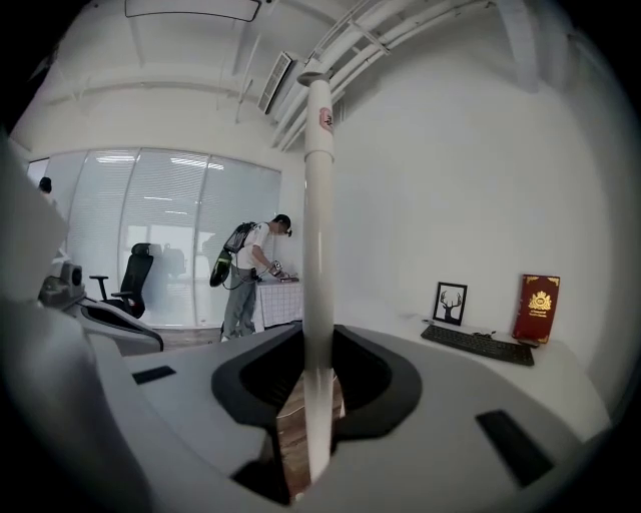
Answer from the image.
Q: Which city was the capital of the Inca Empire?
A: Cusco was the capital of the Inca Empire.
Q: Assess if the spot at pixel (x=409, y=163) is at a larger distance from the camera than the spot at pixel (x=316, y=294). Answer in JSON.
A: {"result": true}
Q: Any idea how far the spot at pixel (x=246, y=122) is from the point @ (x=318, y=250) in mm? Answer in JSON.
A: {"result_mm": 2843}
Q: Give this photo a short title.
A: Fisheye view of an office
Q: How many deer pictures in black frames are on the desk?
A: There is one deer picture in a black frame.
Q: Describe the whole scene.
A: This is a fisheye view of a bright room with white walls, pipes along the ceiling and tall windows with blinds. A white pole rises in the foreground between pale desks, with a few items on the desk to the right. In the background, a person wearing a cap and a backpack leans over a table covered with a cloth.
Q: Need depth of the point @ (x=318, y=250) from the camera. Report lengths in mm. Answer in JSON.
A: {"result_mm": 94}
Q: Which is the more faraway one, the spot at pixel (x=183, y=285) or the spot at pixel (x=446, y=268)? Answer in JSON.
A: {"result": "spot at pixel (x=183, y=285)"}
